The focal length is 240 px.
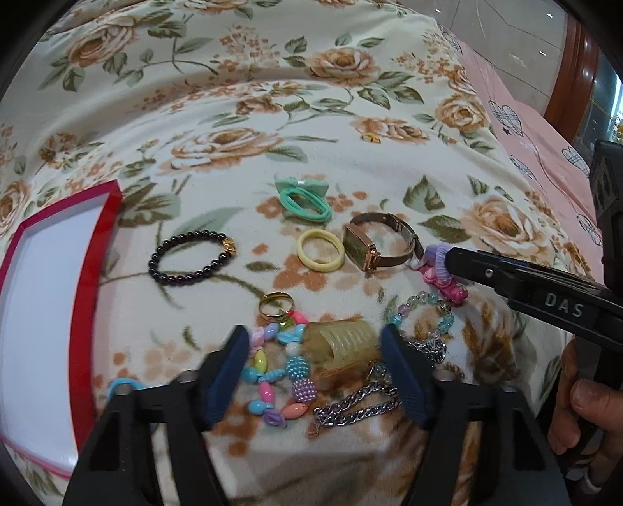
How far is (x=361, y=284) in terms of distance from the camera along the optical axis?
16.5cm

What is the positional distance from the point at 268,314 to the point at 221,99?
1.433 ft

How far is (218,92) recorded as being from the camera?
36.1 cm

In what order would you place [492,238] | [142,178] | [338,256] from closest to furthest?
[338,256]
[492,238]
[142,178]

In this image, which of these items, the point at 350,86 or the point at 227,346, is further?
the point at 350,86

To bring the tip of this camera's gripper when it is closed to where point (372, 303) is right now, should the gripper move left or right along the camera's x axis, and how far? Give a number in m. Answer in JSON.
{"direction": "right", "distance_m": 0.038}

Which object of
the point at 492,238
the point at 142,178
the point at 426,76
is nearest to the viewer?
the point at 492,238

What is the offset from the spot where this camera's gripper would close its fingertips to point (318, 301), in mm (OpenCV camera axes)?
(2, -12, 23)

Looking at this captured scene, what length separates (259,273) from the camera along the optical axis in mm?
166

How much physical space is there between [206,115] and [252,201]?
0.871ft

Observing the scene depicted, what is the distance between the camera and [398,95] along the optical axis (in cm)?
45.4

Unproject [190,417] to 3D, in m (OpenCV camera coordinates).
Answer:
(-0.037, 0.045, 0.054)

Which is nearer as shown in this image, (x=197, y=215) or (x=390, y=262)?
(x=390, y=262)

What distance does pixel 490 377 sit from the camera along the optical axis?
0.381 feet

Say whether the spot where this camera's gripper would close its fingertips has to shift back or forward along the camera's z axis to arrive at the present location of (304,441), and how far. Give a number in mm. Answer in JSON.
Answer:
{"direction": "back", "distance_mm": 34}

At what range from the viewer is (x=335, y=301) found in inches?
6.07

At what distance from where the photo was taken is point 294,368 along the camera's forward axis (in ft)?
0.388

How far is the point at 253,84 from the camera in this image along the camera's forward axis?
389 millimetres

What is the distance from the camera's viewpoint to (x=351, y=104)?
1.337 ft

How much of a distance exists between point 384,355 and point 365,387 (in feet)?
0.088

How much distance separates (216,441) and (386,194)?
249mm

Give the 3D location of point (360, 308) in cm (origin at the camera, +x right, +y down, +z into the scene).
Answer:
(2.9, 2.8, 15.2)

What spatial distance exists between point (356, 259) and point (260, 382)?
10.9 centimetres

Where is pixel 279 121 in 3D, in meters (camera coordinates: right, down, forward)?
(-0.055, -0.223, 0.319)

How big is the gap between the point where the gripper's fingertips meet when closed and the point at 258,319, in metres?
0.037

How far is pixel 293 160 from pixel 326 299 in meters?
0.172

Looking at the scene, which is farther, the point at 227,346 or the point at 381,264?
the point at 381,264
